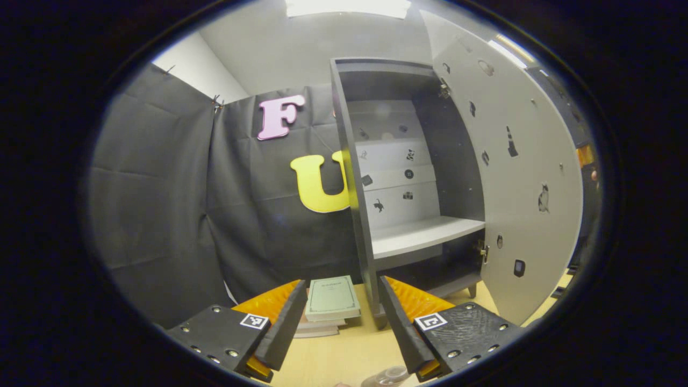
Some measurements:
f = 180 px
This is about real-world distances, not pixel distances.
Q: Any idea how far the spot at x=466, y=134 is from the spot at x=400, y=263?
A: 59.0cm.
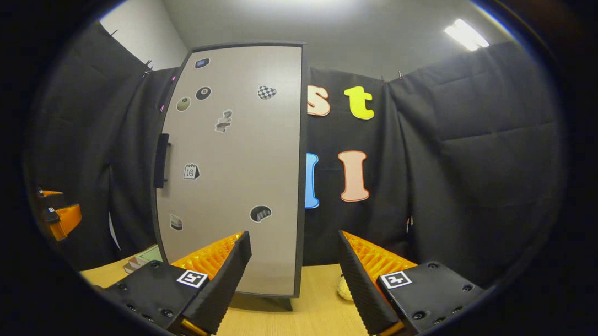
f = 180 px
Q: Any idea how far the spot at x=196, y=265 is from the spot at x=244, y=68?
A: 48.7cm.
